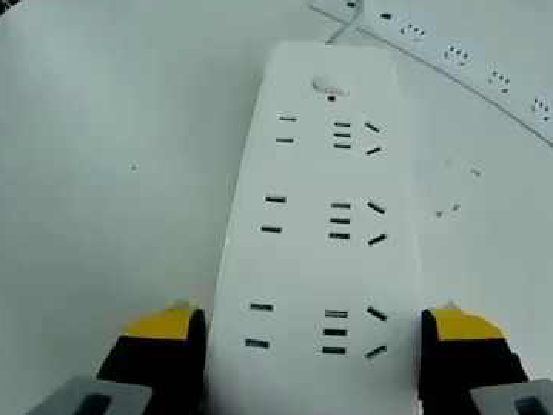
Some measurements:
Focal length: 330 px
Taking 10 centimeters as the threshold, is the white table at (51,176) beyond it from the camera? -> Yep
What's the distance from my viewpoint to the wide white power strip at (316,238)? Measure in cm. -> 11.3 centimeters
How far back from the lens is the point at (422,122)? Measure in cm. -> 18.2 centimeters
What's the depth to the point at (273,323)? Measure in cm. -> 9.9 centimeters
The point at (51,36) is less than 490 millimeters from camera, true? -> Yep
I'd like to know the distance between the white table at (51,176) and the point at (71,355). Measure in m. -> 0.110 meters
